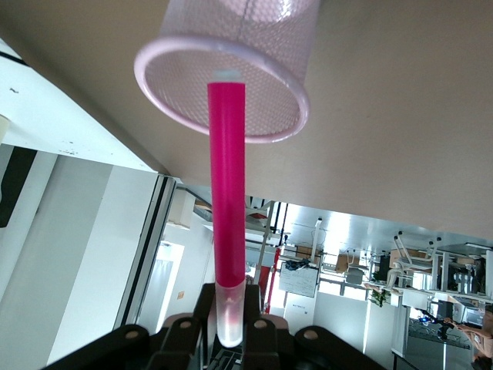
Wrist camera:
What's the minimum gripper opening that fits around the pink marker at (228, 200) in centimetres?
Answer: 1.4 centimeters
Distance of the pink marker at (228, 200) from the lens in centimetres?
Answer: 12.4 centimeters
